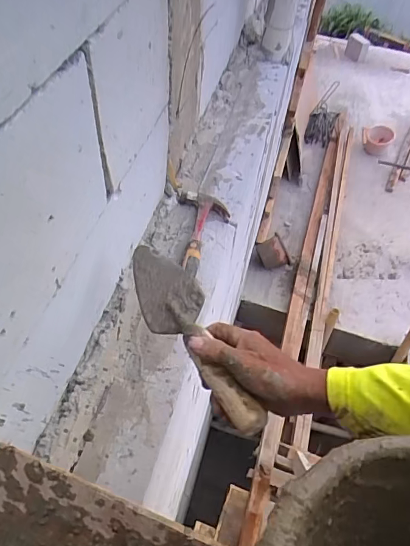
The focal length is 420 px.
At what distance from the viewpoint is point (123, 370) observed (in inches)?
24.90

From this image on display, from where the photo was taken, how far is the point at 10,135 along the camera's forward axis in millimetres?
319

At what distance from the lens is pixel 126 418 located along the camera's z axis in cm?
59.3

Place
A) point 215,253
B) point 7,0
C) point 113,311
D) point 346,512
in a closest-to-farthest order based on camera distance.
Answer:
point 346,512, point 7,0, point 113,311, point 215,253

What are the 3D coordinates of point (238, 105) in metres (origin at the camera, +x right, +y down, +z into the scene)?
(0.083, -0.412, 1.040)

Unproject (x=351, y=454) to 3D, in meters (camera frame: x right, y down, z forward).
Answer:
(0.080, 0.099, 0.230)

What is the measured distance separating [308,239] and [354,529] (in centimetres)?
256.9

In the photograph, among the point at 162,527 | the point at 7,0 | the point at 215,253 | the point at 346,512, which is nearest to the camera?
the point at 346,512

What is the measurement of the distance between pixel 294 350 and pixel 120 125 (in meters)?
2.193

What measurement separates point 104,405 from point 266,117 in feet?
2.499

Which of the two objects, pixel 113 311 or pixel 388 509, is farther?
pixel 113 311

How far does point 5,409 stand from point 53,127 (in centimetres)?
28.1

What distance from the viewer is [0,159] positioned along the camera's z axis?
12.30 inches

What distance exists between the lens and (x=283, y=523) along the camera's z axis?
0.612ft

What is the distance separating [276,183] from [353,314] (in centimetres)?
96.4

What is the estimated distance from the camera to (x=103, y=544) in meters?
0.352

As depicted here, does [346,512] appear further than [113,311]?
No

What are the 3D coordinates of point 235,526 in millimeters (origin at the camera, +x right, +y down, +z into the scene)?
(131, 1105, 1840)

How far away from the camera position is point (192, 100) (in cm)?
84.5

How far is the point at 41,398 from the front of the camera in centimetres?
51.0

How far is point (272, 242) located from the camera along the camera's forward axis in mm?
2887

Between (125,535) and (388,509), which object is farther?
(125,535)

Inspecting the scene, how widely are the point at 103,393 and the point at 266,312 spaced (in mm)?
2264
